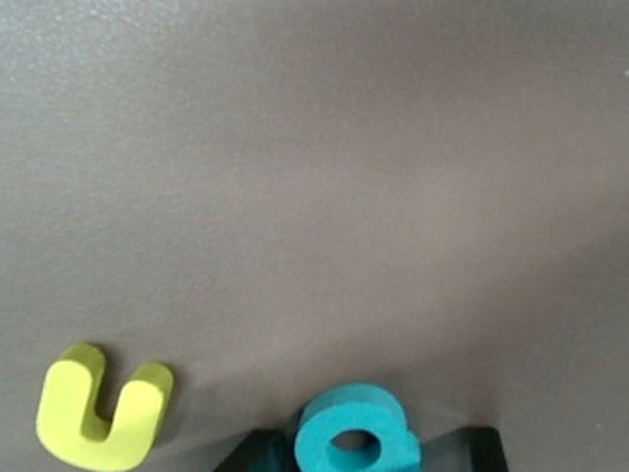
**Now find how far the point at (56,272) is from the point at (154,0). In cm, please. Number only.**
5.8

**Of the point at (561,13) and the point at (517,396), is the latter farther from the camera?**
Yes.

**Let me know how far beyond the point at (520,68) the point at (433,399) sits along the viewing direction. In cm, please. Number only.**
2.5

**From this vantage point, how far off is the point at (154,0)? In cm, please. Number only.**
12.8

**Along the viewing direction, how far away is the point at (56,272)? In cm, please. Number only.**
14.9

**What's the z-distance of the point at (604,106) from the camera? In cm, please. Number only.**
12.6

**Compute the norm of the vector from the point at (561,13) to the point at (520,68). In cm, please. Number only.**
1.2

